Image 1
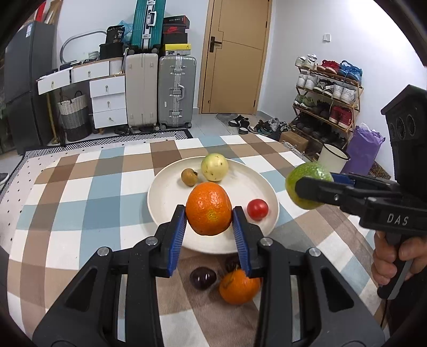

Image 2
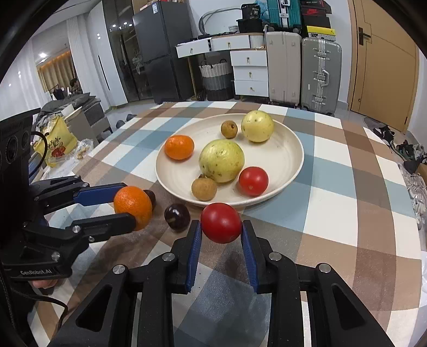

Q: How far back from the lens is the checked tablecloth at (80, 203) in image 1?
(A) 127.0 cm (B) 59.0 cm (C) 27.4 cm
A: (C)
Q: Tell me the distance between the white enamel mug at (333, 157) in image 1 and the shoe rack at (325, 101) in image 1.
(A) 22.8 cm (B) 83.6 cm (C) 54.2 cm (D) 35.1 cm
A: (B)
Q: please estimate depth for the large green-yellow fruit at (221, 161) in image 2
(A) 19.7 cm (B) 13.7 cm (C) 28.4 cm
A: (A)
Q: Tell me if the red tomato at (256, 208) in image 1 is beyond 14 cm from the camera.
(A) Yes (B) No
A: (A)
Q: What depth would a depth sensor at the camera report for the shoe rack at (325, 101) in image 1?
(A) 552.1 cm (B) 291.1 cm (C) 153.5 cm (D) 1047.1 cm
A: (C)
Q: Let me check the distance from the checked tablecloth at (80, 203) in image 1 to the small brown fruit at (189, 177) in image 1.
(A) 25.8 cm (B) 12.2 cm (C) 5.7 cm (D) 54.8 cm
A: (A)
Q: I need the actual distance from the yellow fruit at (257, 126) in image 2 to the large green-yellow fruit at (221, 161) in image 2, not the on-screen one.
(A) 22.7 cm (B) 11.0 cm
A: (B)
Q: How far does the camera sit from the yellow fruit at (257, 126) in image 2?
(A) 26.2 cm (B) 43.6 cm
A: (A)
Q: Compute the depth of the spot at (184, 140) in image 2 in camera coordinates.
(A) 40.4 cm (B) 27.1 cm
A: (B)
